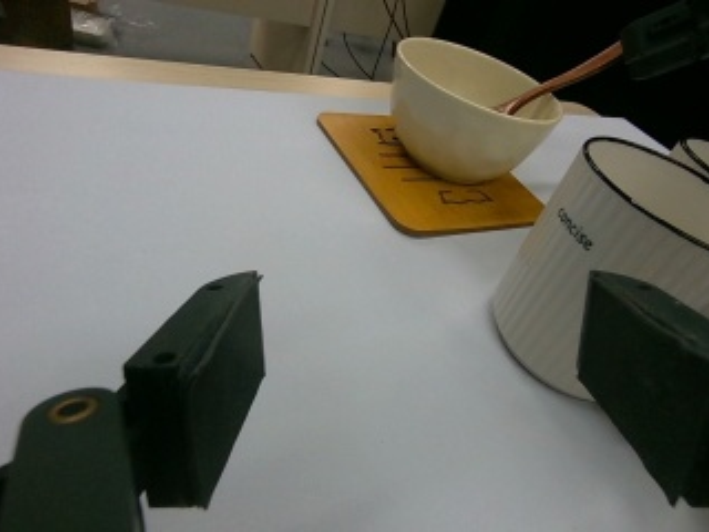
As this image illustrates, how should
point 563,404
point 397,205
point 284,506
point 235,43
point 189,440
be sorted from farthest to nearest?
point 235,43, point 397,205, point 563,404, point 284,506, point 189,440

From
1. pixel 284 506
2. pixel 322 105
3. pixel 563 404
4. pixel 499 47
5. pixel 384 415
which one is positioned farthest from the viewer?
pixel 499 47

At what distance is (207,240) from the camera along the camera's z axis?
230 millimetres

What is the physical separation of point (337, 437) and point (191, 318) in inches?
4.40

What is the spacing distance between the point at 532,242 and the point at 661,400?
14.8cm

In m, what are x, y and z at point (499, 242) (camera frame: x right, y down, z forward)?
(0.093, -0.015, 0.303)

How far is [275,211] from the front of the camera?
0.262 m

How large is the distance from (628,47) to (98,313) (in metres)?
0.338

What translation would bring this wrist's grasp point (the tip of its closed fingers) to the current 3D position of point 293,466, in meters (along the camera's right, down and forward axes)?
(-0.037, 0.061, 0.050)

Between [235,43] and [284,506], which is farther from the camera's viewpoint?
[235,43]

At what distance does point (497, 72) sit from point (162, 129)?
24.5 centimetres

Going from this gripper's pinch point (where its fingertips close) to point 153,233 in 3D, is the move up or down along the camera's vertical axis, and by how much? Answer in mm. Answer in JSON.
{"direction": "up", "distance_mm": 21}

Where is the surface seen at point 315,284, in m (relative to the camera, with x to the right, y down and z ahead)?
(-0.018, 0.009, 0.229)

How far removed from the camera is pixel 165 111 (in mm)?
306

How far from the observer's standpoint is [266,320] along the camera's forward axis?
0.205 meters

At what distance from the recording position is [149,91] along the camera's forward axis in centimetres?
31.9

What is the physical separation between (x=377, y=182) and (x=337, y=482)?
192 millimetres

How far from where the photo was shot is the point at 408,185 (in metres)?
0.315

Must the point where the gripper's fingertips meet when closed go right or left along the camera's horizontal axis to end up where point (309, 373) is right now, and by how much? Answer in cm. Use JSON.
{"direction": "left", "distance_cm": 3.5}

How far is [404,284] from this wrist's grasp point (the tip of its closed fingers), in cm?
13.5

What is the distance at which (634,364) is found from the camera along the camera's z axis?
3.18 inches

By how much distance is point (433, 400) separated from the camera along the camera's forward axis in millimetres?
198

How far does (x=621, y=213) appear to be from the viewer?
16.9cm

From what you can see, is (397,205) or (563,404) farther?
(397,205)

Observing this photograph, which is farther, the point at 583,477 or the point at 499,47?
the point at 499,47

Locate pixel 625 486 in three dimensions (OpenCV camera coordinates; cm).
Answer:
(11.3, 9.2, 19.2)

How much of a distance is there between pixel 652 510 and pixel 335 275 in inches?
6.63
